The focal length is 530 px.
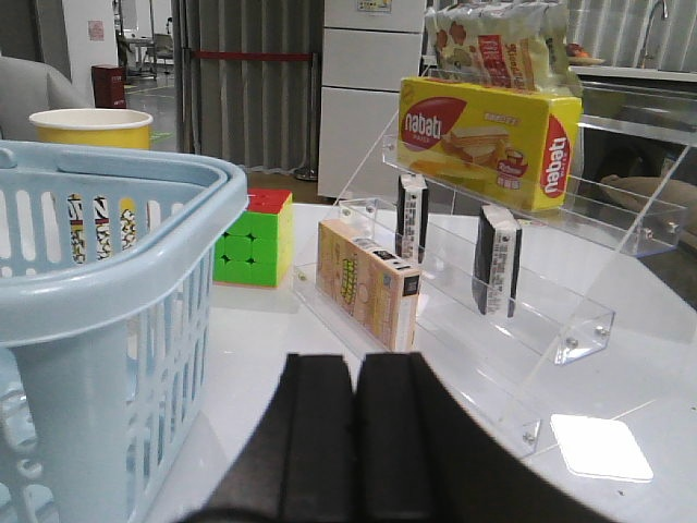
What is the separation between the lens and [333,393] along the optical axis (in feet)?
0.323

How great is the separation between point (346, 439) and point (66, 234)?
37.1 centimetres

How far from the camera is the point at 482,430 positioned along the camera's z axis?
0.087 meters

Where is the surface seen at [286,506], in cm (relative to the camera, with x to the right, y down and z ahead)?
(-0.8, 3.4, 7.1)

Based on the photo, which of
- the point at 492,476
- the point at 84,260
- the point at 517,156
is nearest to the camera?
the point at 492,476

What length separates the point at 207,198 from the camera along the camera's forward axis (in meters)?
0.300

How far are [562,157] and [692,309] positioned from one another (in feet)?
1.085

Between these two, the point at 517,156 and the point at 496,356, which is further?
the point at 496,356

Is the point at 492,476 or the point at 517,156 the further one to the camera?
the point at 517,156

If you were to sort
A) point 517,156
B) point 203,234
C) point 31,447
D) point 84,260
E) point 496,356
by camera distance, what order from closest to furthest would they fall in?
point 31,447, point 203,234, point 84,260, point 517,156, point 496,356

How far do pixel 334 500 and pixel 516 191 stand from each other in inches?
16.26

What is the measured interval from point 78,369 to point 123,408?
4.1cm

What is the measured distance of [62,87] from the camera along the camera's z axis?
162.3 cm

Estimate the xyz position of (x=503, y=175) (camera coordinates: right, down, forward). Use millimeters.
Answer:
(136, -62, 459)

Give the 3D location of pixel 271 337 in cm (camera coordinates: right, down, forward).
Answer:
(-7.0, 8.5, 51.6)

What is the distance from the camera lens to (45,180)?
38.3 centimetres

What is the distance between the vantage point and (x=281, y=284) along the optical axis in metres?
0.620

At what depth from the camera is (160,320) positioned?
26.8cm

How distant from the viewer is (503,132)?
0.451 meters

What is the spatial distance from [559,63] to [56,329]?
1.451 ft

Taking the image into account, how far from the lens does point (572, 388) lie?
46.7 centimetres

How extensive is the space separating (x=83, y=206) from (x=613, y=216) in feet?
1.292
